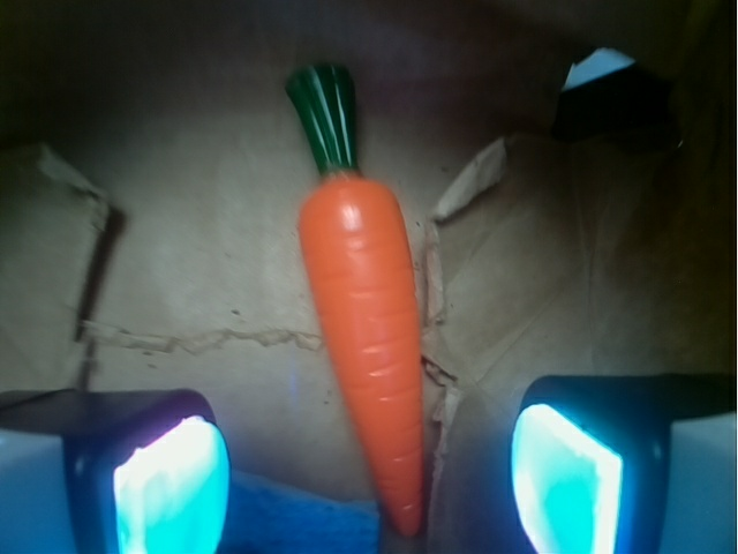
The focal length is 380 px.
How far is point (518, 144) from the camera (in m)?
0.113
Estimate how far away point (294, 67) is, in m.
0.119
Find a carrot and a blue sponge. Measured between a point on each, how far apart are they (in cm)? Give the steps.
Carrot: at (362, 335), depth ≈ 9.4 cm
Blue sponge: at (302, 522), depth ≈ 8.4 cm
Gap in the image plane ≈ 4.3 cm
Depth gap = 9.4 - 8.4 = 1.0 cm
Total distance = √(gap in the image plane² + depth gap²) = √(4.3² + 1.0²) = 4.4 cm
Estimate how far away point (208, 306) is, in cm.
11.3
